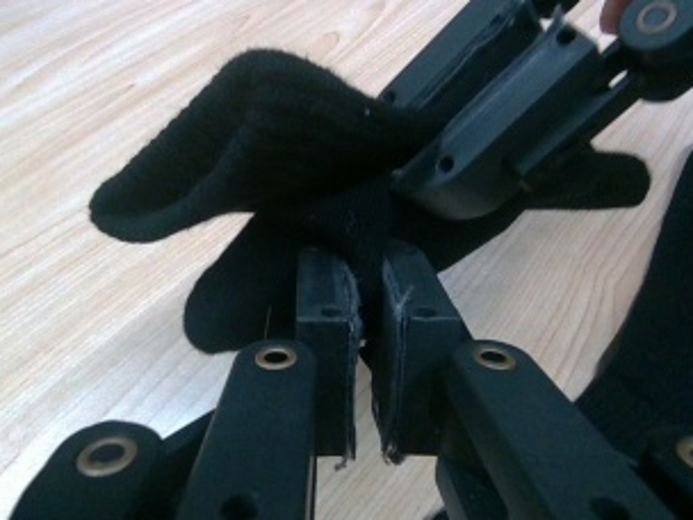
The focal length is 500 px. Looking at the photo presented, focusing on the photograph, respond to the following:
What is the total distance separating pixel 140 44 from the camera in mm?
319

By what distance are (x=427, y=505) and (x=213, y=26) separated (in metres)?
0.316

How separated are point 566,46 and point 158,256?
0.179 m

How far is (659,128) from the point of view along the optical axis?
0.259 metres

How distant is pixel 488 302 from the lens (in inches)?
7.78

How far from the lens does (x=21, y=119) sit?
273 mm

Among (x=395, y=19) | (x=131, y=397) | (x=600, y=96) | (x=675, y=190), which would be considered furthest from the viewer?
(x=395, y=19)

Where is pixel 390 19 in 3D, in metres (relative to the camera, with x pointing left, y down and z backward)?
(-0.029, -0.159, -0.330)

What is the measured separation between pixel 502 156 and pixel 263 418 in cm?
6.0

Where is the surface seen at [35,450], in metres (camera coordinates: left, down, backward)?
(0.108, 0.066, -0.162)

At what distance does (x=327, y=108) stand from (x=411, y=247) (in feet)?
0.110

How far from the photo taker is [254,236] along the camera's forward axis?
102 millimetres

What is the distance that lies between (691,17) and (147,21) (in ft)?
1.152

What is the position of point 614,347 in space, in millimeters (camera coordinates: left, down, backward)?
(-97, 32, -186)

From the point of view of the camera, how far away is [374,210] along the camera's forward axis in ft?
0.298

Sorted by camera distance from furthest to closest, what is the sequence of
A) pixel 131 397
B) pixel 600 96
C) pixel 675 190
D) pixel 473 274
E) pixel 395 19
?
1. pixel 395 19
2. pixel 675 190
3. pixel 473 274
4. pixel 131 397
5. pixel 600 96

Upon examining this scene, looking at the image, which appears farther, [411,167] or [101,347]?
[101,347]

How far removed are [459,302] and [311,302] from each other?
0.127 meters

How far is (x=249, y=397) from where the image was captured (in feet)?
0.210

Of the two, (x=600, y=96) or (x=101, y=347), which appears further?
(x=101, y=347)

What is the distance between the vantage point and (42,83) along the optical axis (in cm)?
29.5

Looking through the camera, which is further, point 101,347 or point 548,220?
point 548,220

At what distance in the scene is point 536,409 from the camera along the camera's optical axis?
0.064 m
